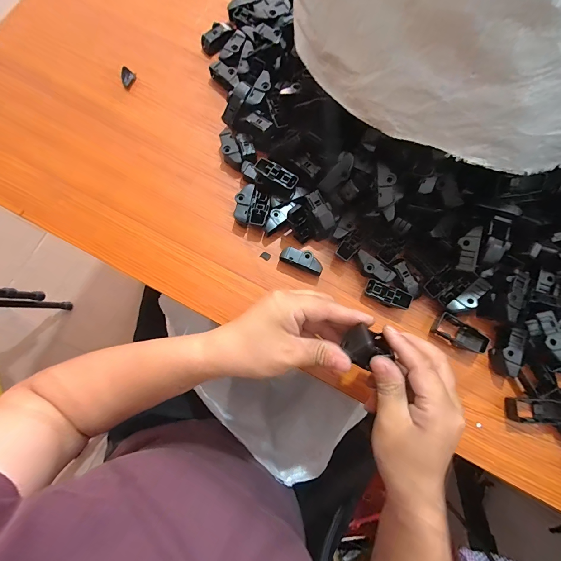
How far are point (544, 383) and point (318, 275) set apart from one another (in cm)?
24.4

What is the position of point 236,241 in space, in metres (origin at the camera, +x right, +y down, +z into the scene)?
(-0.048, -0.043, 0.341)

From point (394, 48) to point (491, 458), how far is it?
1.226 ft

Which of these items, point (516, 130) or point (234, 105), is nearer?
point (516, 130)

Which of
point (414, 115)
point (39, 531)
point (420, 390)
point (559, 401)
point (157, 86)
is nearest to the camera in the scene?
point (39, 531)

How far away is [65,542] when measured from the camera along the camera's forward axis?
0.541 feet

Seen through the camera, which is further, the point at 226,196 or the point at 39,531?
the point at 226,196

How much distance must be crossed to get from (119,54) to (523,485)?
64.6 centimetres

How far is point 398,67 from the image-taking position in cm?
23.5

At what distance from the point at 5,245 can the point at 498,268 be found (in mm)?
1762

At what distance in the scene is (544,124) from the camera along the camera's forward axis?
0.761 ft

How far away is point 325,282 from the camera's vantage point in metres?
0.332

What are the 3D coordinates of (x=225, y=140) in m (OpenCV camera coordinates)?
(-0.062, -0.157, 0.347)

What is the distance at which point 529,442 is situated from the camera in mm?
305

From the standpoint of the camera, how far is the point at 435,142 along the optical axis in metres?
0.262

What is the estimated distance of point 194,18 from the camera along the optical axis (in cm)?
40.7

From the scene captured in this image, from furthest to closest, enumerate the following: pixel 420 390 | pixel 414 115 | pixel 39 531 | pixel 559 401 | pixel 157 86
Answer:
pixel 157 86 → pixel 559 401 → pixel 414 115 → pixel 420 390 → pixel 39 531

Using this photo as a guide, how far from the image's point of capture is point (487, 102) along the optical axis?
225 mm

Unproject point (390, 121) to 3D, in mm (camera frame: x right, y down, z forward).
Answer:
(94, -137, 266)

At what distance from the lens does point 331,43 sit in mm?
259

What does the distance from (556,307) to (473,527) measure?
545 mm

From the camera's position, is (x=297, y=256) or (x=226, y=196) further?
(x=226, y=196)

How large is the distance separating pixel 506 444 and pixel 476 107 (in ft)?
1.014
